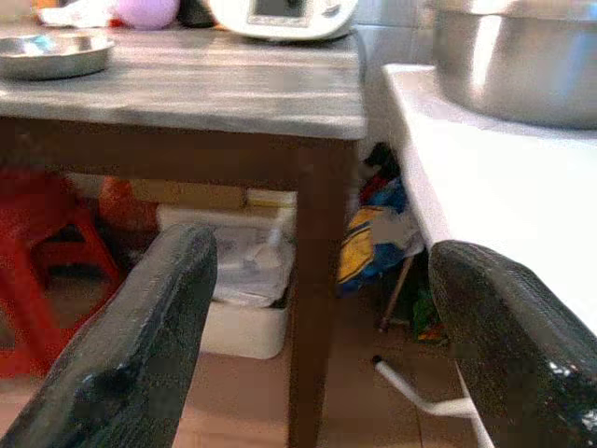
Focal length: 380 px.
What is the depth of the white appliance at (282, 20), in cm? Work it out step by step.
Real size ~ 24.0 cm
Endpoints: (216, 20), (352, 20)
Size in pixels = 352 - 216 = 136 px
Depth = focal length * real size / size in pixels = 380 * 24.0 / 136 = 67.1 cm
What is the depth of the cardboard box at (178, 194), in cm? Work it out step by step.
Real size ~ 29.6 cm
Endpoints: (133, 190), (245, 200)
Size in pixels = sqrt((245 - 133)**2 + (200 - 190)**2) = 112 px
Depth = focal length * real size / size in pixels = 380 * 29.6 / 112 = 100.4 cm
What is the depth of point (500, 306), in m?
0.071
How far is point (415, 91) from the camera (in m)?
0.466
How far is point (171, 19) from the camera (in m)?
0.801
